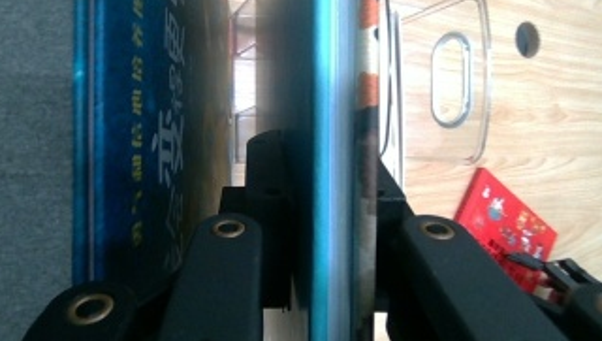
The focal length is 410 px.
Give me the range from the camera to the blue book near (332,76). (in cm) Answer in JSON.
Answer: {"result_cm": 7}
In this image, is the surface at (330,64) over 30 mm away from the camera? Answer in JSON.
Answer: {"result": true}
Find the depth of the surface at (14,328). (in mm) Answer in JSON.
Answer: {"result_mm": 841}
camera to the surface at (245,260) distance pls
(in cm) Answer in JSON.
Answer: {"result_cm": 7}
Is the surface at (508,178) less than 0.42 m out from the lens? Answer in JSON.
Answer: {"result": false}
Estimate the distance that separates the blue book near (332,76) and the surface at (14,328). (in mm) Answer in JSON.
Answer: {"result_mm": 1060}
